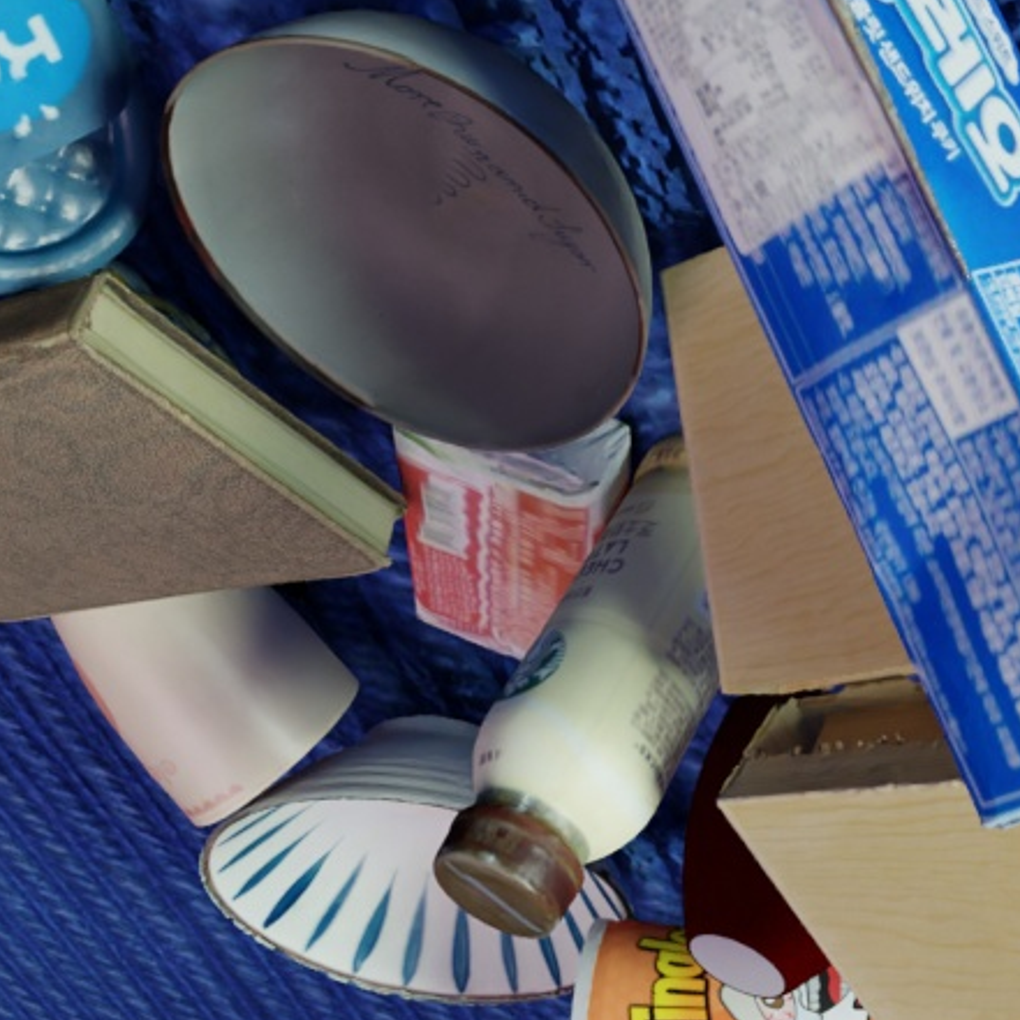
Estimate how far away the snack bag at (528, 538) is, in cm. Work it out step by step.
Endpoints: (393, 444), (633, 444)
Physical size ≈ 8.1 cm
Size in the image = 633 − 393 = 240 px
Focal length ≈ 2120 px
Depth = focal length × physical size ÷ size in the image = 2120 × 8.1 ÷ 240 = 71.5 cm
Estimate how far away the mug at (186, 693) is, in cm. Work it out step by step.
Endpoints: (62, 613), (225, 818)
Physical size ≈ 10.4 cm
Size in the image = √((225 − 62)² + (818 − 613)²) = 262 px
Depth = focal length × physical size ÷ size in the image = 2120 × 10.4 ÷ 262 = 84.2 cm
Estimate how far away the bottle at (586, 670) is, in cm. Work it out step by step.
Endpoints: (691, 479), (439, 884)
Physical size ≈ 14.2 cm
Size in the image = √((691 − 439)² + (884 − 479)²) = 477 px
Depth = focal length × physical size ÷ size in the image = 2120 × 14.2 ÷ 477 = 63.1 cm
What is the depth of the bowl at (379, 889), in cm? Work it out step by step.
Endpoints: (329, 755), (545, 999)
Physical size ≈ 13.3 cm
Size in the image = √((545 − 329)² + (999 − 755)²) = 326 px
Depth = focal length × physical size ÷ size in the image = 2120 × 13.3 ÷ 326 = 86.5 cm
